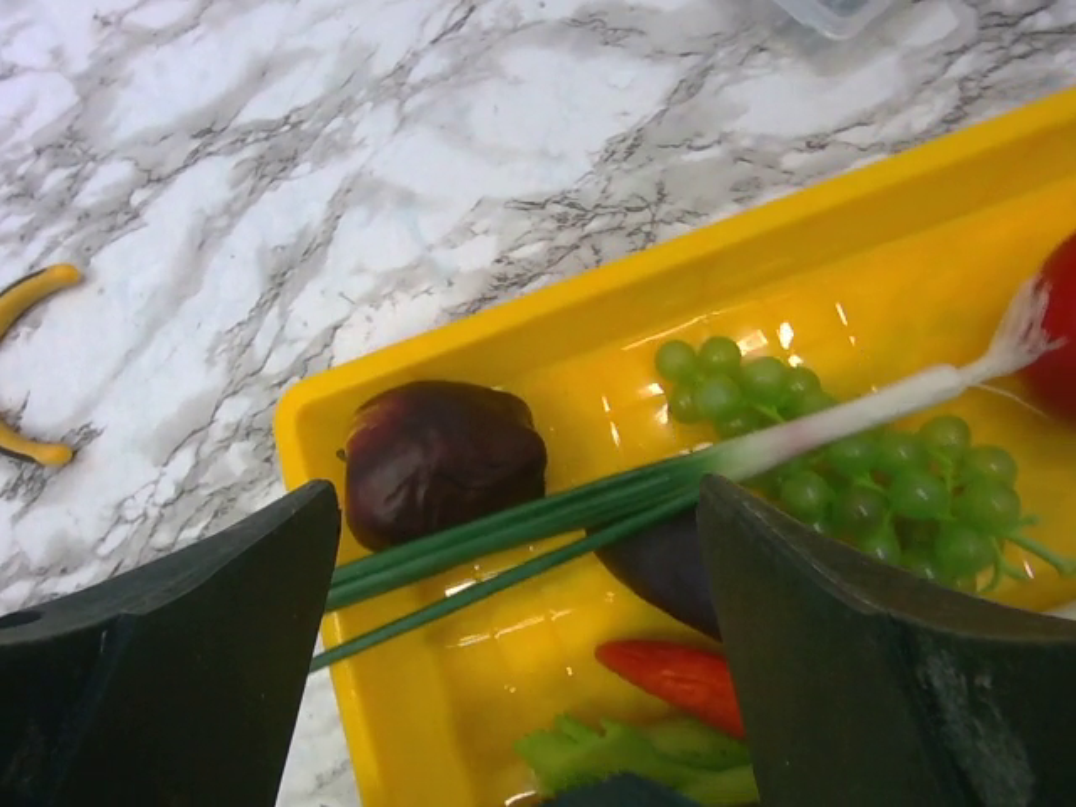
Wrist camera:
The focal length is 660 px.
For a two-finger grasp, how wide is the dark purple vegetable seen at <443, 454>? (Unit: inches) 3.0 in.
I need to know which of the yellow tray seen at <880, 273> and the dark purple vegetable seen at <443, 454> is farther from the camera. The yellow tray.
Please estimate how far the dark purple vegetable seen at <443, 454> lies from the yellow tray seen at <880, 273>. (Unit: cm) 20.5 cm.
